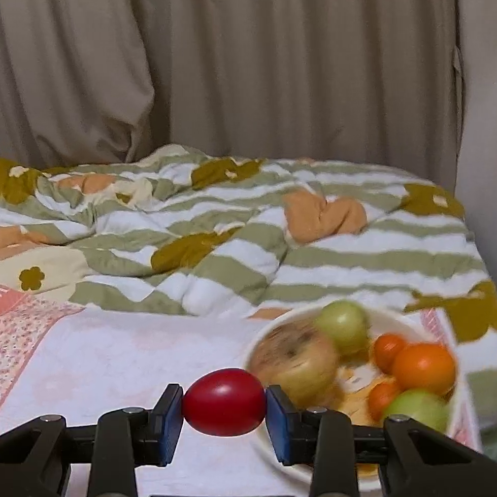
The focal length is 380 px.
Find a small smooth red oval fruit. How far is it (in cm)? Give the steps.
Position in the image: (223, 402)
Edge pixels: (224, 369), (224, 436)
Size in the image = 436 - 369 = 67 px
True size ≈ 2.5 cm
Depth = focal length · true size / size in the image = 380 · 2.5 / 67 = 14.2 cm
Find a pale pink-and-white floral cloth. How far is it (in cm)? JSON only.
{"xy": [95, 368], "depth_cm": 39.0}
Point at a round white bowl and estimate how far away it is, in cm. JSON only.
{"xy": [456, 401], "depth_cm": 27.3}
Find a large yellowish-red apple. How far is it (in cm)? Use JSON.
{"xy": [294, 361], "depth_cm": 29.3}
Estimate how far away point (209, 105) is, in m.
1.294
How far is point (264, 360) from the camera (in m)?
0.308
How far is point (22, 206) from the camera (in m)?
1.035
